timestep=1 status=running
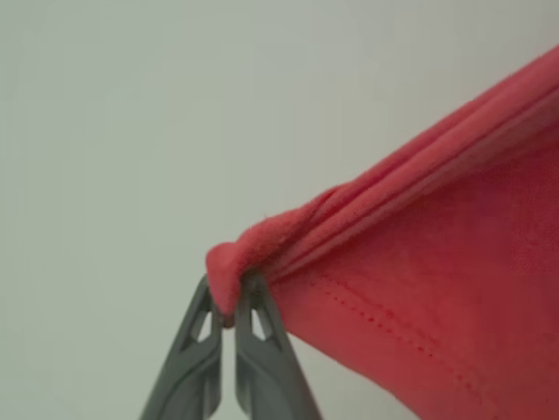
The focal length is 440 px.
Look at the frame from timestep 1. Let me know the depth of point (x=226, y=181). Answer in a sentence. It's 34.2 cm away.
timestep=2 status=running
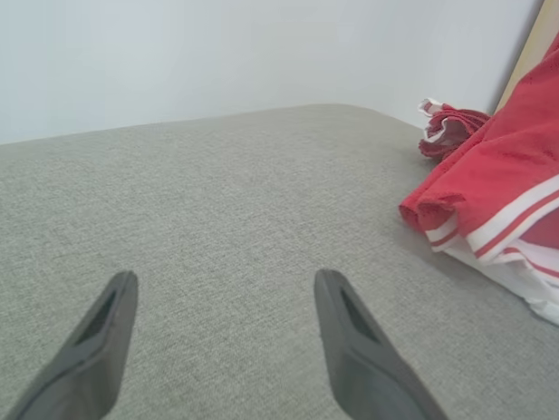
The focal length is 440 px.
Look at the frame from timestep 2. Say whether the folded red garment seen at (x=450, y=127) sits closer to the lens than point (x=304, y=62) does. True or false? true
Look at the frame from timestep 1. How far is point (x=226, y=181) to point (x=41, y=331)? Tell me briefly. 19.8 cm or so.
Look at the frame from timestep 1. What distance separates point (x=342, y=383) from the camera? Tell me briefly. Looks like 34.5 cm.
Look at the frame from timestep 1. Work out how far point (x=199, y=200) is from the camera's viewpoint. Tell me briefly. Roughly 34.0 cm.
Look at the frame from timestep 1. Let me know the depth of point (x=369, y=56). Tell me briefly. Estimated at 35.2 cm.
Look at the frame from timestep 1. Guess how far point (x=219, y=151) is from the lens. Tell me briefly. About 34.3 cm from the camera.
